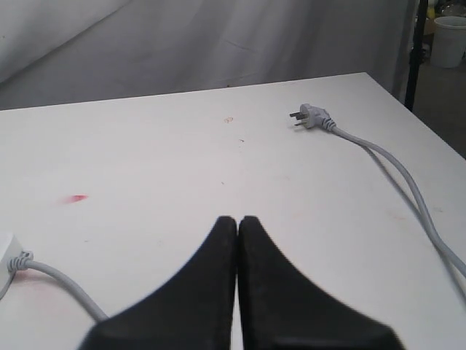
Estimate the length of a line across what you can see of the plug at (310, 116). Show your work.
True size ≈ 5.8 cm
Edges: (294, 113), (334, 122)
Apparent size = √((334 − 294)² + (122 − 113)²) = 41 px
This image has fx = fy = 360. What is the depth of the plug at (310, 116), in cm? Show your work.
Distance = focal length × true size ÷ apparent size = 360 × 5.8 ÷ 41 = 50.9 cm
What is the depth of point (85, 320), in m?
0.293
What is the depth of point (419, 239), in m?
0.343
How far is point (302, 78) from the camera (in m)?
0.980
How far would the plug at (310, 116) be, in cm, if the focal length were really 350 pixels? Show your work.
Distance = focal length × true size ÷ apparent size = 350 × 5.8 ÷ 41 = 49.5 cm
